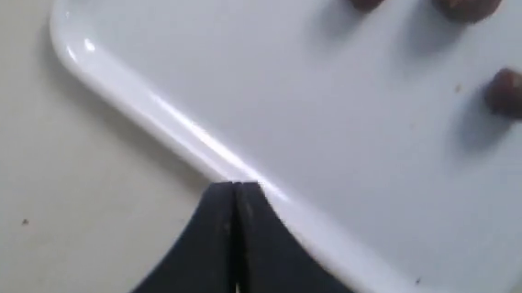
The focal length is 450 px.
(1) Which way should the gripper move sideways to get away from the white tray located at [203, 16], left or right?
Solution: right
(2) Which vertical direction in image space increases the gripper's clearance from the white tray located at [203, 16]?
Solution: down
